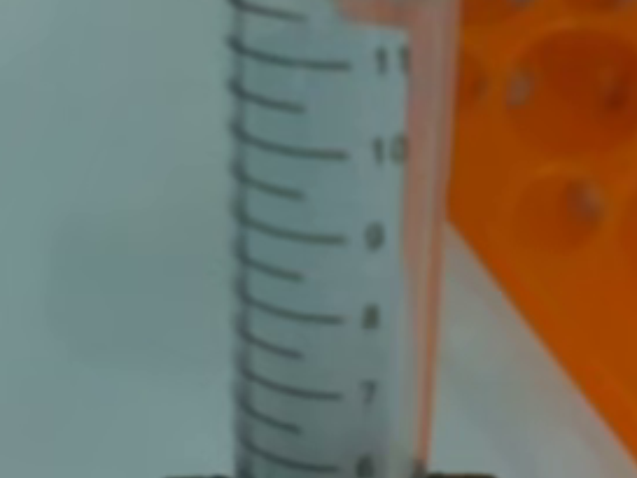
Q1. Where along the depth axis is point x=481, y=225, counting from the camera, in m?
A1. 0.290 m

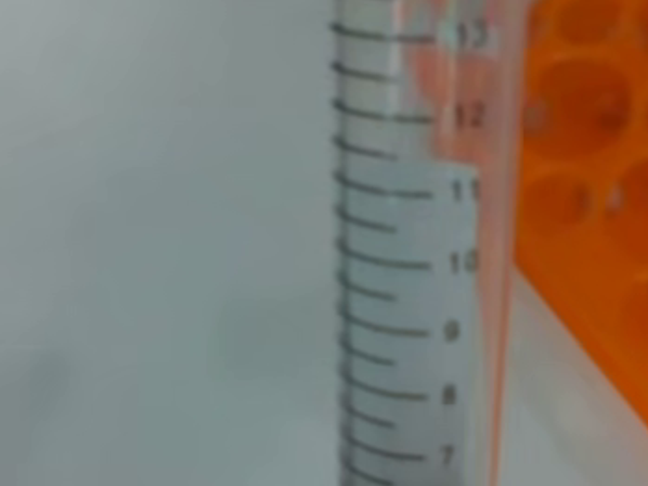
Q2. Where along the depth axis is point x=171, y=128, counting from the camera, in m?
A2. 0.384 m

